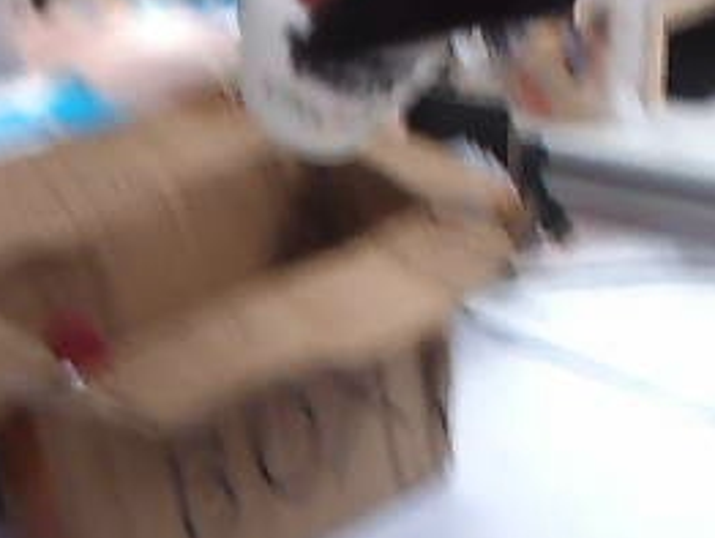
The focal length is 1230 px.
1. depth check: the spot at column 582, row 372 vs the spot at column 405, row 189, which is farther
spot at column 582, row 372
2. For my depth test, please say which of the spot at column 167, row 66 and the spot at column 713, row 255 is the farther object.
spot at column 713, row 255
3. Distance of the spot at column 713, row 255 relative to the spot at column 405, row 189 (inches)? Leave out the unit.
14.0
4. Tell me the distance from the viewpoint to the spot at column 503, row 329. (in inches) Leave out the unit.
29.4
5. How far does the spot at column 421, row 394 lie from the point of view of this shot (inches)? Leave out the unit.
22.2
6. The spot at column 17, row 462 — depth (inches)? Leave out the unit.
19.6
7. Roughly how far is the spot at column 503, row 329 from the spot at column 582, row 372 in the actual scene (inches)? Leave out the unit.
2.8
